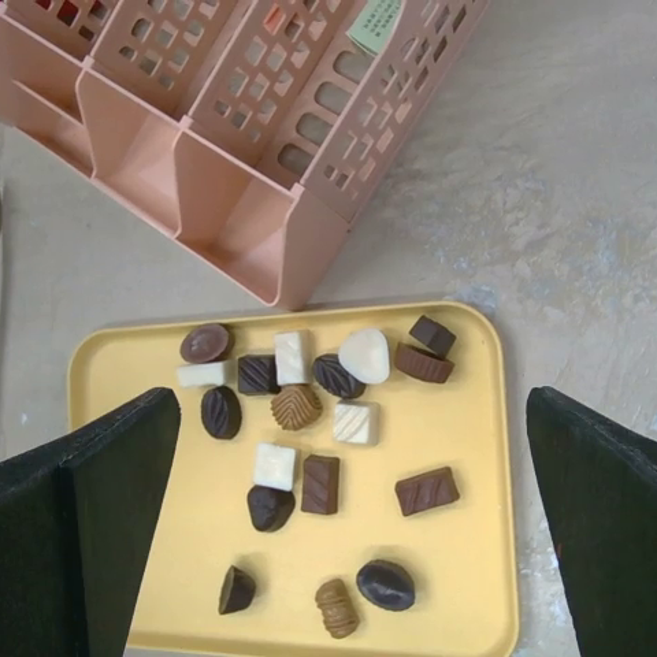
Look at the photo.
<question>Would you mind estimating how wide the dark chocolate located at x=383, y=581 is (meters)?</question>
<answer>~0.036m</answer>
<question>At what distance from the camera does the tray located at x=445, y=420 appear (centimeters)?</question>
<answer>~36.3cm</answer>
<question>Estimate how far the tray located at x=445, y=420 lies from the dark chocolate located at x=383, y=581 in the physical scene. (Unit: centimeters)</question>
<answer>~10.1cm</answer>
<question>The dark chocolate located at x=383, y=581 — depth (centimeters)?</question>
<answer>~35.0cm</answer>
